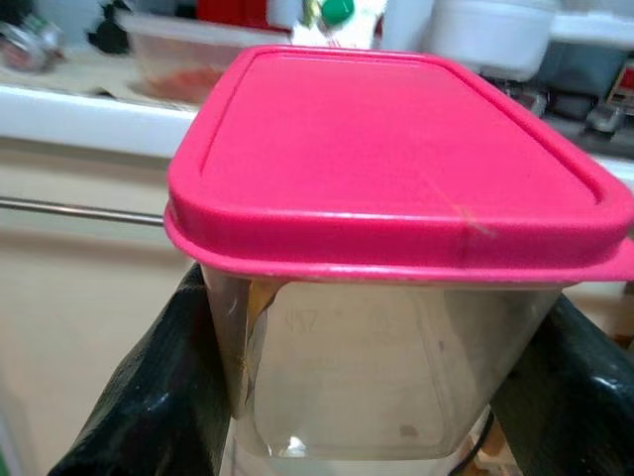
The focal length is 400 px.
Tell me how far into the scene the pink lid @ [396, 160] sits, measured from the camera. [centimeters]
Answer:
6.4
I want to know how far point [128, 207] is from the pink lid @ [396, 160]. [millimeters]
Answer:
328
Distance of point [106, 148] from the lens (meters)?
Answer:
0.307
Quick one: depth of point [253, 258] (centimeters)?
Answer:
5.4
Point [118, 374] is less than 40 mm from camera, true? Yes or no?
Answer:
No.
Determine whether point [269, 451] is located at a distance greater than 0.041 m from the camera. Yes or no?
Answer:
Yes.
